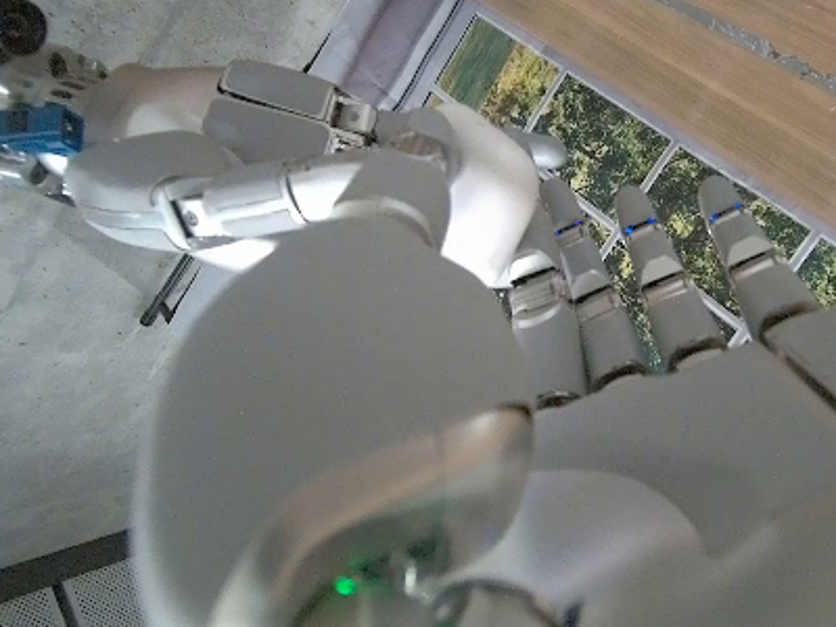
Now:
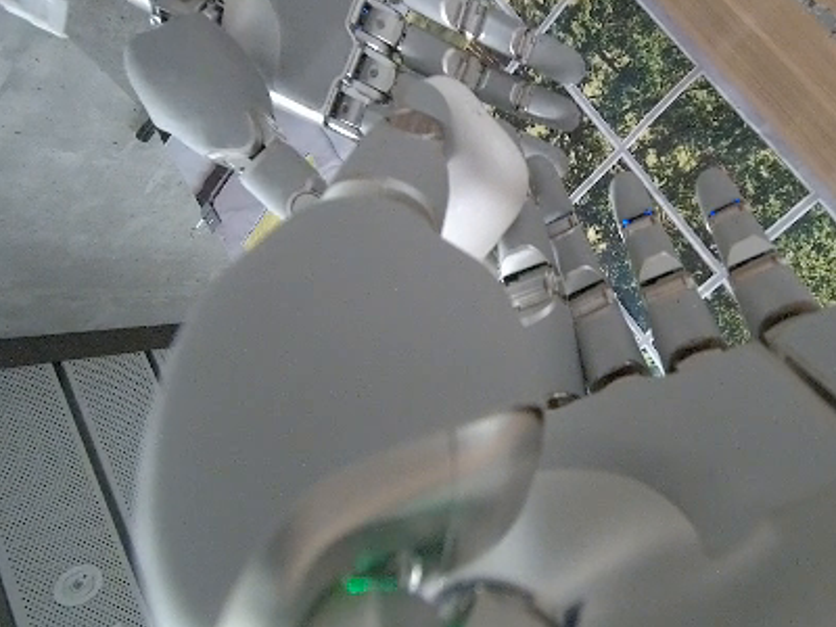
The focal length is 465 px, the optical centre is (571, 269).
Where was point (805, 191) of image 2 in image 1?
[805, 230]
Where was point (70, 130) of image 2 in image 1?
[74, 331]
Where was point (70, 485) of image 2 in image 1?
out of view
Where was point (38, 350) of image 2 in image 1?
[36, 574]
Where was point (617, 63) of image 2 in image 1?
[597, 154]
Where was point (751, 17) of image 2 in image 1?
[718, 83]
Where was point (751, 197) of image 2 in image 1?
hidden
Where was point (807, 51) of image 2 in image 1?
[780, 98]
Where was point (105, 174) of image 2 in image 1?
[109, 367]
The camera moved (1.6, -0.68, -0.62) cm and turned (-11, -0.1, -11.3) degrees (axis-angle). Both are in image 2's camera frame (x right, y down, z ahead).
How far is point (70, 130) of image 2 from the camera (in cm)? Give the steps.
Match in image 1: (74, 331)
Lens distortion: small, but non-square pixels can throw off triangulation
Depth ≈ 86.9 cm
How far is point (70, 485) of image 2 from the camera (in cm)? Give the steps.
Match in image 1: out of view, so can't triangulate
Depth ≈ 109.8 cm
